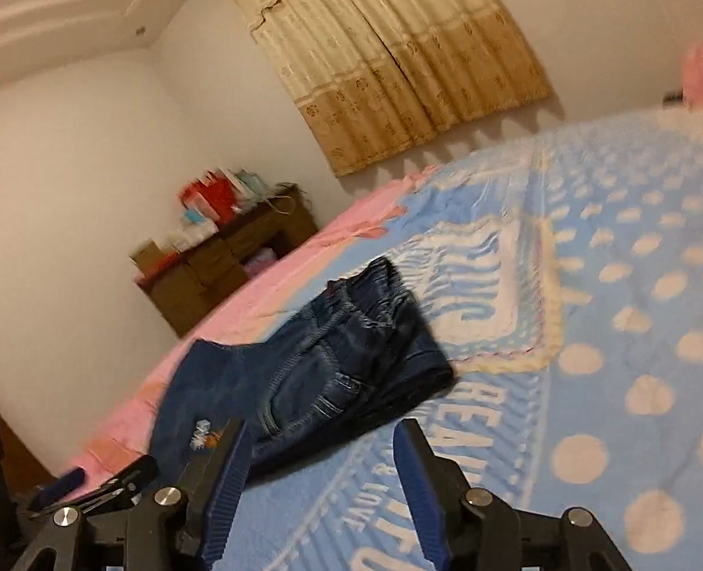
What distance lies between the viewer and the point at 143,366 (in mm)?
1861

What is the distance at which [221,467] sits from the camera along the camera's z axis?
80 mm

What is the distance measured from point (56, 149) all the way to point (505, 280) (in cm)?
262.3

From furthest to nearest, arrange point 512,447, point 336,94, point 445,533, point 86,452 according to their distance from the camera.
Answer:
1. point 336,94
2. point 86,452
3. point 512,447
4. point 445,533

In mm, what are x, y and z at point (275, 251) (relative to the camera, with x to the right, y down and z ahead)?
(-495, -226, 2316)

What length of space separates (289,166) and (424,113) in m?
1.060

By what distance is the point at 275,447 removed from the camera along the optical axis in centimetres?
21.9

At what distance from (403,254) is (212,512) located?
472mm

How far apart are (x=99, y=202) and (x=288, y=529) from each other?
2.408m

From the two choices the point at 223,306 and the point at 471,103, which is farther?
the point at 471,103

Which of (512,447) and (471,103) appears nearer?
(512,447)

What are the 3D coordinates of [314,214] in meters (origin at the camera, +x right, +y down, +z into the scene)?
(-0.265, -0.525, 2.598)

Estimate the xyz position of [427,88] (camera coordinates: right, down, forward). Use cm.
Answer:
(44.3, -112.6, 178.4)

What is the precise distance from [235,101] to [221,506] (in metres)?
2.828

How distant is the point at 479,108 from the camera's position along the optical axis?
1.731 metres

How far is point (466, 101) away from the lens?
1738 mm

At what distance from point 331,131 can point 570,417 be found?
2279 mm

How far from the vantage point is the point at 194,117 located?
2.554 m

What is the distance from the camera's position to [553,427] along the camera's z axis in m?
0.150

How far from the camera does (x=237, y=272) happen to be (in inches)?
76.00

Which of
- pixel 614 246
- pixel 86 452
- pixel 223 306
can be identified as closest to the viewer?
pixel 614 246

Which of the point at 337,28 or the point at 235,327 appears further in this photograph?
the point at 337,28

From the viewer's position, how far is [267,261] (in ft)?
7.173
